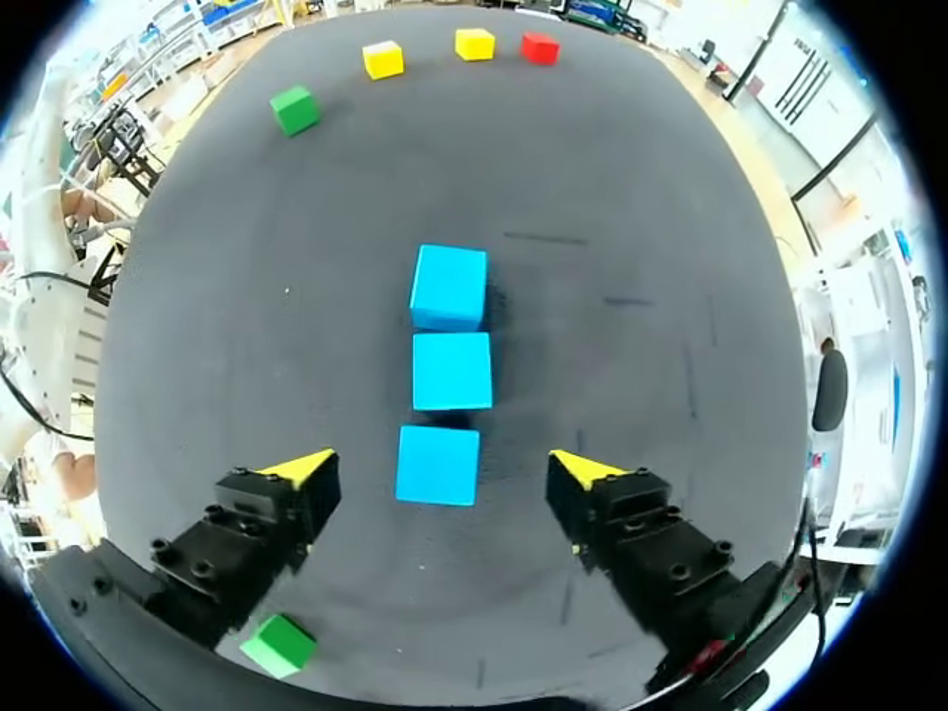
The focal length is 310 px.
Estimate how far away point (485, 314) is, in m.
0.156
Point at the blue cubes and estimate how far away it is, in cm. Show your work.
Location: (448, 372)
Edge pixels: (413, 373), (491, 370)
Size in the image = sqrt((491 - 413)**2 + (373 - 370)**2) = 78 px
True size ~ 3.0 cm
Depth = focal length * true size / size in the image = 310 * 3.0 / 78 = 11.9 cm
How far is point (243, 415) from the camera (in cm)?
13.9
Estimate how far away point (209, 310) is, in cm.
15.2
